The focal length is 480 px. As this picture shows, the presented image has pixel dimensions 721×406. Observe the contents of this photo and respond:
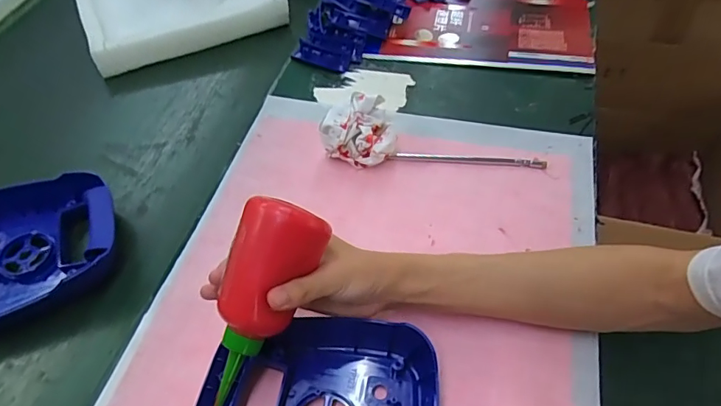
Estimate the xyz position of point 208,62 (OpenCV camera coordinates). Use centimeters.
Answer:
(-23.0, -21.0, 73.6)

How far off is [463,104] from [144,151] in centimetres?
40.3

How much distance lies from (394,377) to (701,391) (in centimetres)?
113.8

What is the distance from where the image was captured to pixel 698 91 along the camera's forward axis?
1194 mm

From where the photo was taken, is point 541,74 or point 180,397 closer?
point 180,397

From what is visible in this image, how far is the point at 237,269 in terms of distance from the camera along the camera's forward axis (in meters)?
0.33

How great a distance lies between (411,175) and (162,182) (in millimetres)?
292

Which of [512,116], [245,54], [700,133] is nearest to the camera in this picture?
[512,116]

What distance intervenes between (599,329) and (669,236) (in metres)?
0.73

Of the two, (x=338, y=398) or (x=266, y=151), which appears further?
(x=266, y=151)

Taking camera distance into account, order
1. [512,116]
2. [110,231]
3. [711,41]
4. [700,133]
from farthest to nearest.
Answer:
1. [700,133]
2. [711,41]
3. [512,116]
4. [110,231]

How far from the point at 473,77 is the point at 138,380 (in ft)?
1.75

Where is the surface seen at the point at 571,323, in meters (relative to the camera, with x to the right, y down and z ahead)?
(0.178, 0.102, 0.403)

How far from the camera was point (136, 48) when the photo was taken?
683 millimetres

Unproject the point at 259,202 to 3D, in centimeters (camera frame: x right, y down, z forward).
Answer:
(-7.2, 0.0, 34.0)

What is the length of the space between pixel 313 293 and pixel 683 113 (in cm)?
124.8

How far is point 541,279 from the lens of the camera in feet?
1.30

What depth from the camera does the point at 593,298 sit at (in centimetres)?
39.0

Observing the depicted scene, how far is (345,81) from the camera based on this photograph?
662 millimetres

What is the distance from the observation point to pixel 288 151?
577 millimetres

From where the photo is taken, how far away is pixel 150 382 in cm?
39.6

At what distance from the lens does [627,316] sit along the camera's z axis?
388 millimetres

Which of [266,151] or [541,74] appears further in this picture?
[541,74]
